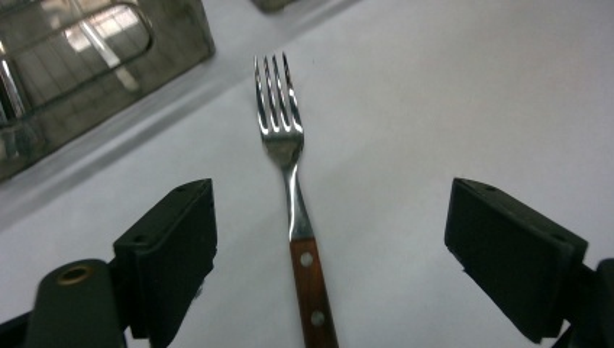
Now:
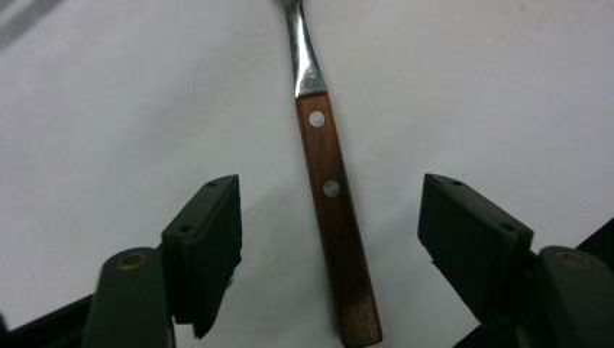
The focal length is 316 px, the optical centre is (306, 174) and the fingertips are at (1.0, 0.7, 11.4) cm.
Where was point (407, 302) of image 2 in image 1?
out of view
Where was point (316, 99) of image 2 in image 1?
[306, 243]
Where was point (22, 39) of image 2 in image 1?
[79, 187]
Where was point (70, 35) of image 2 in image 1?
[117, 185]
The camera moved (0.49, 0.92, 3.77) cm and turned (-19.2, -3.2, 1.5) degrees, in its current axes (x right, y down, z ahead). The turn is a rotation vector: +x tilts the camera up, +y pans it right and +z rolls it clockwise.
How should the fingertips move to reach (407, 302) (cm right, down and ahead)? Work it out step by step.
Match in image 1: out of view, so can't triangulate
Depth ≈ 12.5 cm
Right of the camera = (x − centre x) × depth ÷ focal length = (407 − 306) × 12.5 ÷ 316 = 4.0 cm
Down from the camera = (y − centre y) × depth ÷ focal length = (302 − 174) × 12.5 ÷ 316 = 5.1 cm
From the fingertips = (right, down, depth) − fingertips = (4.0, 5.1, 12.5) − (1.0, 0.7, 11.4) = (3.0, 4.4, 1.1) cm
Would closing now pinch that exact spot? no
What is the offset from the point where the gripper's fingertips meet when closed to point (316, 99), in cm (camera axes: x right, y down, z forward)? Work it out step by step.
Match in image 1: (306, 243)
Lens distortion: small
Corrected for the turn = (306, 243) rotated by (19.2, 3.2, -1.5) degrees = (324, 136)
Shift in y = 136 − 99 = 37 px
Pixels from centre = 136 − 174 = -38 px
Depth = (focal length × move down − pixels from centre × move ahead) ÷ shift = (316 × 0.92 − (-38) × 3.77) ÷ 37 = (290.72 − (-143.26)) ÷ 37 = 433.98 ÷ 37 = 11.7 cm
Right of the camera = (x − centre x) × depth ÷ focal length = (316 − 306) × 11.7 ÷ 316 = 0.4 cm
Down from the camera = (y − centre y) × depth ÷ focal length = (99 − 174) × 11.7 ÷ 316 = -2.8 cm
From the fingertips = (right, down, depth) − fingertips = (0.4, -2.8, 11.7) − (1.0, 0.7, 11.4) = (-0.6, -3.5, 0.3) cm
Would closing now pinch that exact spot? no
